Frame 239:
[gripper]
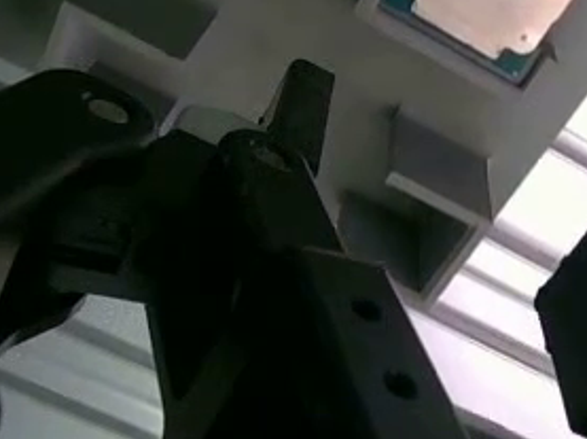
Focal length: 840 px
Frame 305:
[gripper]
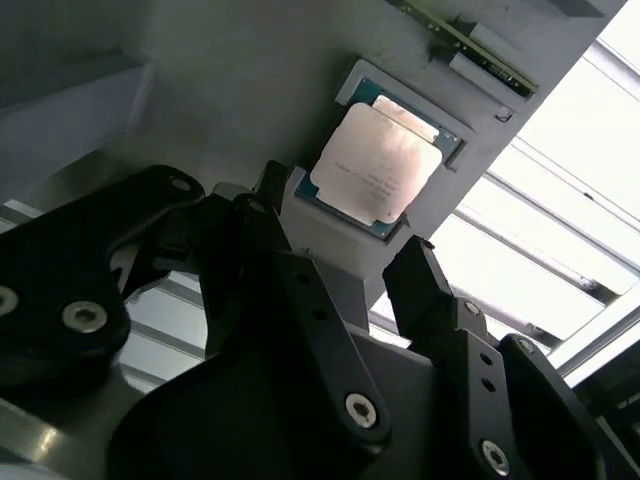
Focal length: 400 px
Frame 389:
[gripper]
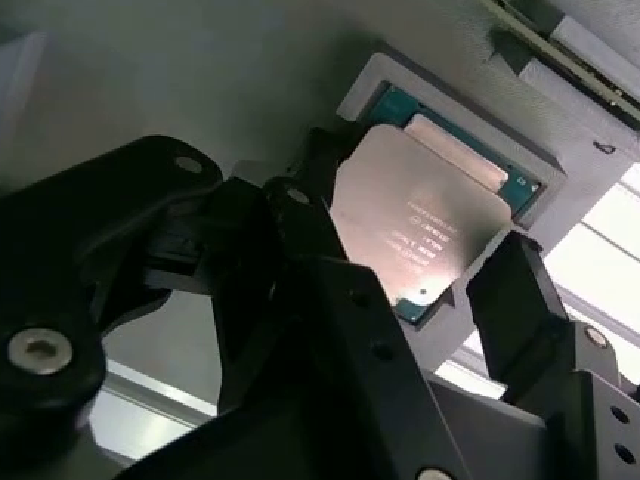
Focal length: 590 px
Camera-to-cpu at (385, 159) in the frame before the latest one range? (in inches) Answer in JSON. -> {"answer_in": 6.2}
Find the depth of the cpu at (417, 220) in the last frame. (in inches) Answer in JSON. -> {"answer_in": 5.7}
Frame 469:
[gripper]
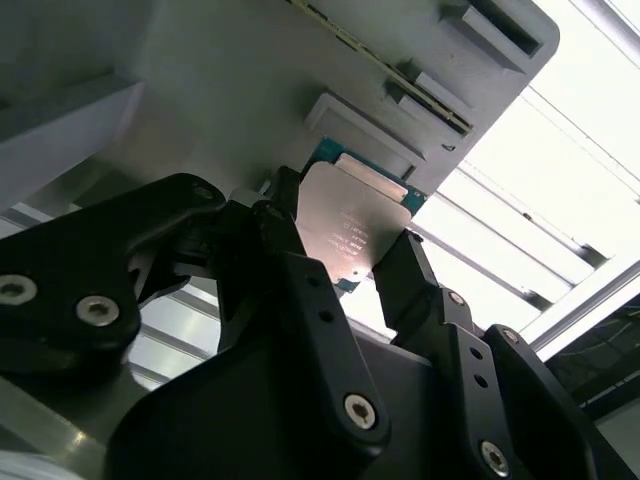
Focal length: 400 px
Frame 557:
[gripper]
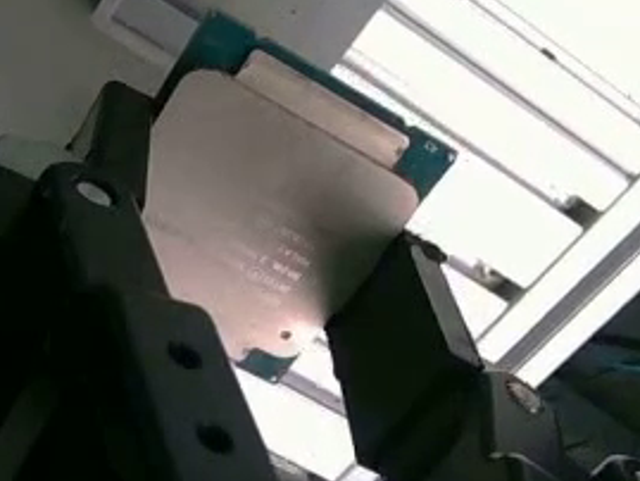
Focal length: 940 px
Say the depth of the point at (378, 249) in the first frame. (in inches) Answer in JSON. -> {"answer_in": 10.2}
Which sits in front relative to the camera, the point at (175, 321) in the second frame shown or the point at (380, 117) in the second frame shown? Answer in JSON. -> {"answer": "point at (380, 117) in the second frame shown"}
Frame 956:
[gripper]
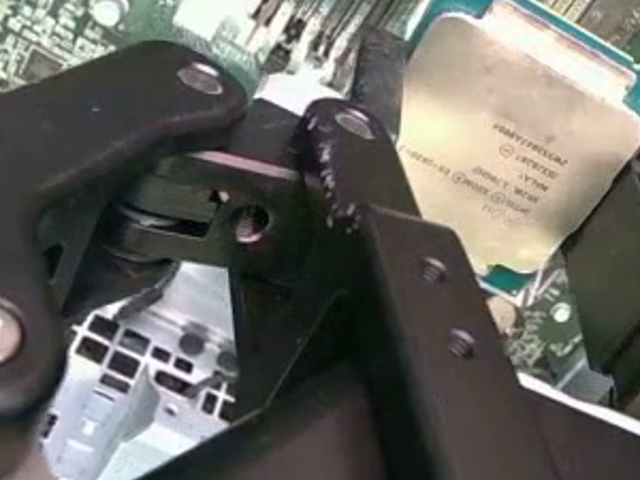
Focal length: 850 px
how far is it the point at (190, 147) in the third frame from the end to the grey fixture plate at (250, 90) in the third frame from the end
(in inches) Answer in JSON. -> {"answer_in": 1.6}
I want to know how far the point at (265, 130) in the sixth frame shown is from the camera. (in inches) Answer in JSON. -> {"answer_in": 4.5}
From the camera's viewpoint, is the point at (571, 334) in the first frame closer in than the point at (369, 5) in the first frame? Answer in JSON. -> {"answer": true}
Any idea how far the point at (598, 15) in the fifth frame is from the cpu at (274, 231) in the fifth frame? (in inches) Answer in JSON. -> {"answer_in": 8.2}
